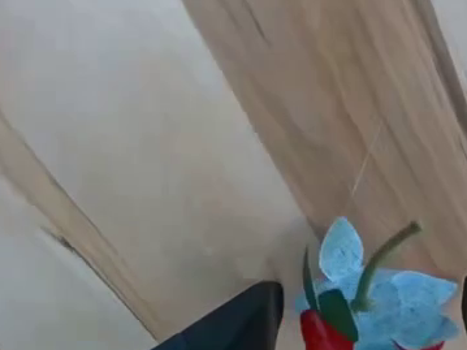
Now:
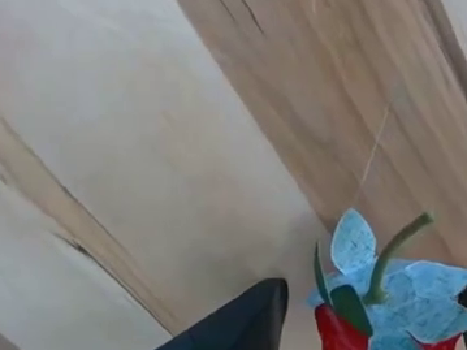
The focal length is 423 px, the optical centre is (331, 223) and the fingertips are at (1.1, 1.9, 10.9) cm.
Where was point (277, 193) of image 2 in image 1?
[270, 197]
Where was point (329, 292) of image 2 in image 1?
[317, 297]
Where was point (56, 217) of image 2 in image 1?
[46, 212]
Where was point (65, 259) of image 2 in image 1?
[52, 256]
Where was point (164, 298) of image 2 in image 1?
[150, 300]
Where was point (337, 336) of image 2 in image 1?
[322, 341]
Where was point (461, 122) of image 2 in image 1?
[452, 140]
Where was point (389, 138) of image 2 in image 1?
[382, 151]
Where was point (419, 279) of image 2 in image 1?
[405, 288]
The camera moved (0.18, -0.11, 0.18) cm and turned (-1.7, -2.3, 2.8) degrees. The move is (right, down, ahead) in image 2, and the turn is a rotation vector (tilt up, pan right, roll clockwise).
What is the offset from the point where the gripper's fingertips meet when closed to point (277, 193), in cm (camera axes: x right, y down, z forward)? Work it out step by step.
In image 1: (270, 197)
Lens distortion: small
Without the rotation = (270, 197) rotated by (1.7, 2.3, -2.8) degrees = (286, 187)
Parallax in x = 286 - 277 = 9 px, too small to triangulate
Depth ~ 9.6 cm
Right of the camera = (x - centre x) * depth / focal length = (277 - 331) * 9.6 / 423 = -1.2 cm
Down from the camera = (y - centre y) * depth / focal length = (193 - 223) * 9.6 / 423 = -0.7 cm
Offset = (right, down, depth) - fingertips = (-1.2, -0.7, 9.6) - (1.1, 1.9, 10.9) = (-2.3, -2.6, -1.3) cm
Is that point where the fingertips would close? no
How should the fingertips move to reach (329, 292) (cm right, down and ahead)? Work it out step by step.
In image 1: (317, 297)
Lens distortion: small
Without the rotation = (317, 297) rotated by (1.7, 2.3, -2.8) degrees = (337, 284)
Parallax in x = 337 - 329 = 8 px, too small to triangulate
Depth ~ 9.4 cm
Right of the camera = (x - centre x) * depth / focal length = (329 - 331) * 9.4 / 423 = 0.0 cm
Down from the camera = (y - centre y) * depth / focal length = (292 - 223) * 9.4 / 423 = 1.5 cm
Offset = (right, down, depth) - fingertips = (0.0, 1.5, 9.4) - (1.1, 1.9, 10.9) = (-1.1, -0.4, -1.5) cm
Is that point where the fingertips would close? yes
